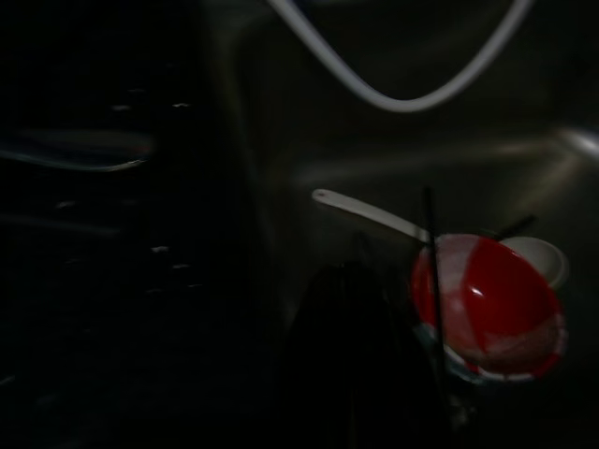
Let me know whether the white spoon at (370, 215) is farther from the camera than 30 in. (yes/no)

no

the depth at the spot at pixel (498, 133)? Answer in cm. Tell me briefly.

In camera coordinates, the spot at pixel (498, 133) has a depth of 43.2 cm.

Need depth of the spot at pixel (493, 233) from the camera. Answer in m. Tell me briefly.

The z-distance from the camera to the spot at pixel (493, 233) is 0.378 m.

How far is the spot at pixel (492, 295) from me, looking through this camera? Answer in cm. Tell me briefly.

From the viewpoint of this photo, the spot at pixel (492, 295) is 31.0 cm away.

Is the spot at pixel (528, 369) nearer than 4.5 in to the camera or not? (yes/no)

no

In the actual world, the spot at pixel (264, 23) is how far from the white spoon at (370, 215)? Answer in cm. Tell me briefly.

distance from the spot at pixel (264, 23) to the white spoon at (370, 215) is roughly 19.8 cm

